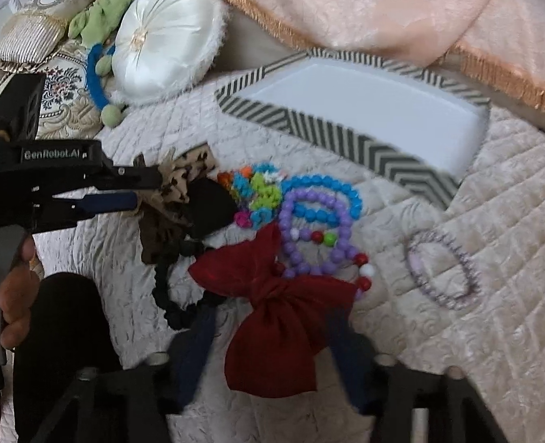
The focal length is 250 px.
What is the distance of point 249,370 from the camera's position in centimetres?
10.4

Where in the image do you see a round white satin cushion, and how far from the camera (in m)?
(162, 47), 0.404 m

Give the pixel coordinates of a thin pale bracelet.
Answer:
(442, 270)

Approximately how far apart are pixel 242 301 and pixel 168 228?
0.088 metres

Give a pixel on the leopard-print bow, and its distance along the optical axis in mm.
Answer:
(190, 169), 177 mm

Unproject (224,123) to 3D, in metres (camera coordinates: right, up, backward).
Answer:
(-0.066, 0.139, -0.327)

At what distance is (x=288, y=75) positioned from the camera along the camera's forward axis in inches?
15.14

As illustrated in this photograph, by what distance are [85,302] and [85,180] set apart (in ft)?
0.457

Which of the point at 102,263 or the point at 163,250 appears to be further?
the point at 102,263

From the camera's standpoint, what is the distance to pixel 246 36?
1.556ft

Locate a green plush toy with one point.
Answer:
[101, 19]

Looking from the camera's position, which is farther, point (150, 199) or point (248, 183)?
point (248, 183)

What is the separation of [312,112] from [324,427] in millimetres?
314

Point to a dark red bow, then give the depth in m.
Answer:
(280, 307), 0.127 m

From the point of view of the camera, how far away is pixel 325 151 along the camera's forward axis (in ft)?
0.793

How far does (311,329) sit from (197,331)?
0.060m

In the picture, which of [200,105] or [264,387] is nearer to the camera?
[264,387]

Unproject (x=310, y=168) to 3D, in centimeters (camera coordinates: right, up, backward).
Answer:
(3.6, 5.0, -22.9)

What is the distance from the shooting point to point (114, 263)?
21.0 centimetres

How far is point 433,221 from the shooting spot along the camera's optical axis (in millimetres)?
165

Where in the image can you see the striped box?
(344, 140)

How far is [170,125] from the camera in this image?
384mm

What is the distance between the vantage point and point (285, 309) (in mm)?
125
